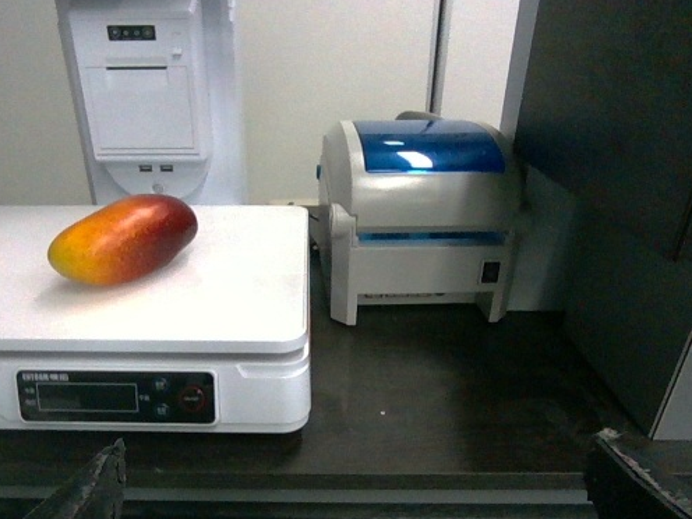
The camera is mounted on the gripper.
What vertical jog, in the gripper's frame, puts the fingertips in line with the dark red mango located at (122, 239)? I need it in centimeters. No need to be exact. 7 down
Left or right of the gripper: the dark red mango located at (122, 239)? left
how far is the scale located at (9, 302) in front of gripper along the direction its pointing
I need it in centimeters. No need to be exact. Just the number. 29
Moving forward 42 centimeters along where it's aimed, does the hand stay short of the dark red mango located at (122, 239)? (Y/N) N
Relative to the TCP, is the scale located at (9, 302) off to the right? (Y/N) N
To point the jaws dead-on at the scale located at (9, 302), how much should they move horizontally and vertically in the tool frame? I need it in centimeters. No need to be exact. 22 left; 11 down
